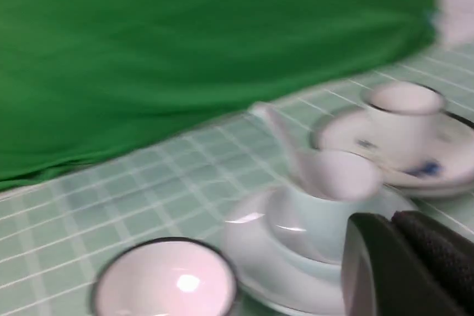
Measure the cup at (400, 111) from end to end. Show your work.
Real span ≈ 9.6 cm
Endpoints: (385, 164), (409, 82)
Span in pixels = √((409 - 385)² + (164 - 82)²) = 85 px
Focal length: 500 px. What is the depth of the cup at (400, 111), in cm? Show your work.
Distance from the camera = focal length × real span / span in pixels = 500 × 9.6 / 85 = 56.5 cm
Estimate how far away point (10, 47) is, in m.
0.58
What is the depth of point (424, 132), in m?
0.50
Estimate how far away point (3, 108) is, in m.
0.60
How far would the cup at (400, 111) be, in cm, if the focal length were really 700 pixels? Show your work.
Distance from the camera = focal length × real span / span in pixels = 700 × 9.6 / 85 = 79.1 cm
